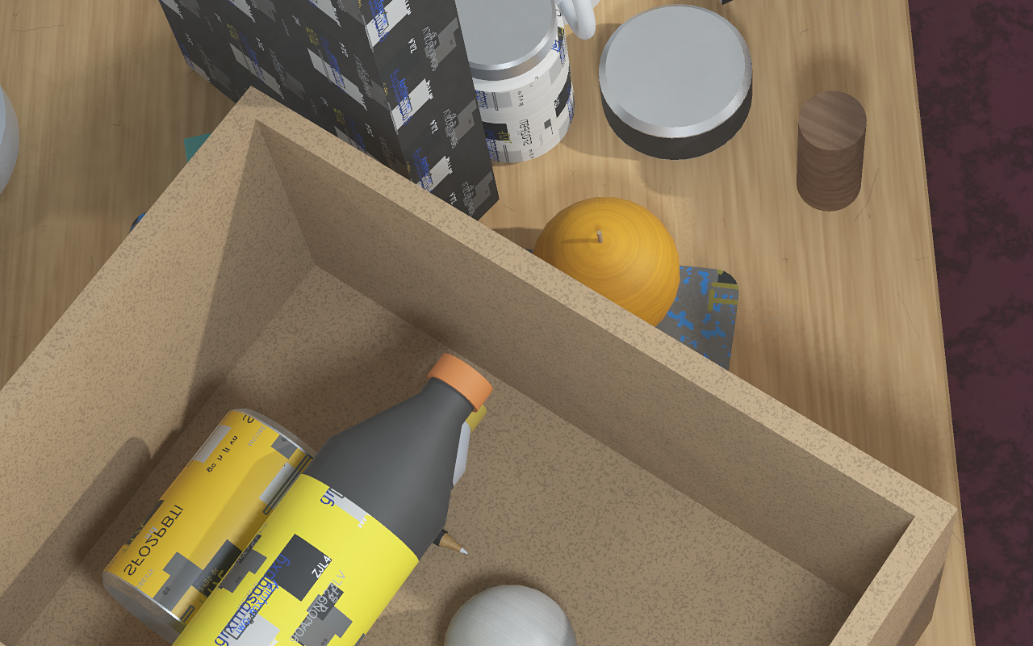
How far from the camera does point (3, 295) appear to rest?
4.270ft

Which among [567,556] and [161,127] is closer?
[567,556]

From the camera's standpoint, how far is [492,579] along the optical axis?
3.943 feet

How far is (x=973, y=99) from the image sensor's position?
7.052ft

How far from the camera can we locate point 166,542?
111.2cm

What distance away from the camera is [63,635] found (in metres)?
1.212

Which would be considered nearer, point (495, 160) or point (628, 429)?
point (628, 429)

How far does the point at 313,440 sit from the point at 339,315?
0.074 m

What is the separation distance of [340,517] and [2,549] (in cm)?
18.9

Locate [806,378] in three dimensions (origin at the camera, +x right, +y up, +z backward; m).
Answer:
(0.155, -0.029, -1.235)

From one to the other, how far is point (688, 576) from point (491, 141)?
26.6 cm

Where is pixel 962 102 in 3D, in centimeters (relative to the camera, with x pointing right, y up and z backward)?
(41.4, 20.5, -215.0)

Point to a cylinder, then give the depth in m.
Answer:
(830, 150), 1.209 m

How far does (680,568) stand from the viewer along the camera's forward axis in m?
1.194

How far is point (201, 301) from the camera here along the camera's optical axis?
3.898 ft

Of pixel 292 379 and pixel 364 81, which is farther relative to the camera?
pixel 292 379

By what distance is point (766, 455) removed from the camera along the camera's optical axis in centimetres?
107.6

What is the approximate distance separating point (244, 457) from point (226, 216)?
0.410 feet
